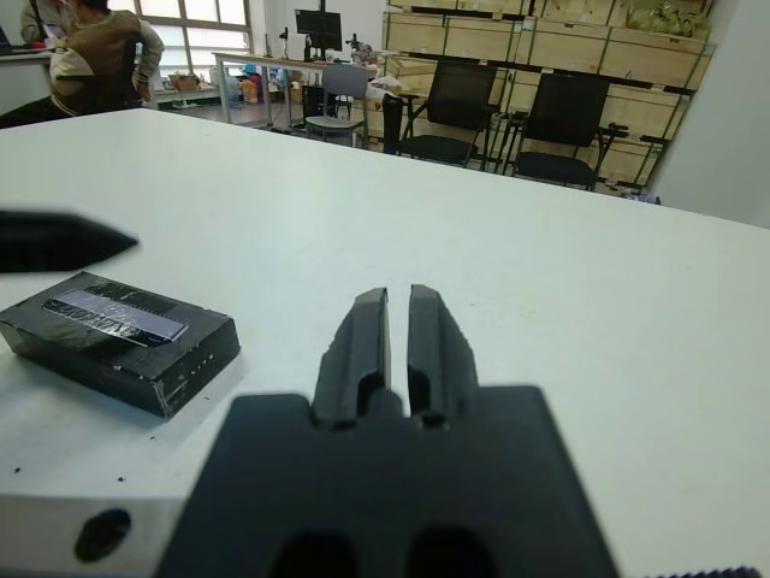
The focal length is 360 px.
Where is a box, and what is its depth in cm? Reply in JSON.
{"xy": [146, 348], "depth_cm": 17.7}
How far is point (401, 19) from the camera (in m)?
2.694
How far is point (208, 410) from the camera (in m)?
0.178
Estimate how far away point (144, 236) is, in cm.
32.3
